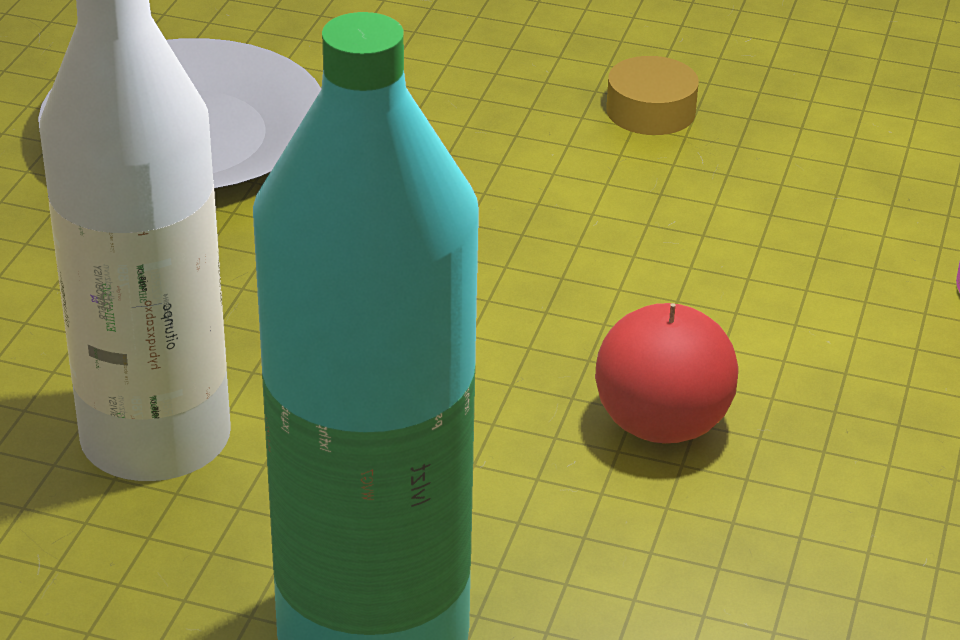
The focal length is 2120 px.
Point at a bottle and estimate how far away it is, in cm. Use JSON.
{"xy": [368, 356], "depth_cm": 81.5}
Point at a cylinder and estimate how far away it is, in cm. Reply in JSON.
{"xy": [652, 95], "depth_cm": 129.2}
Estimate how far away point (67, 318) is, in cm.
100.5
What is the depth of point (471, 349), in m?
0.854
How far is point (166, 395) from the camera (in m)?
1.012
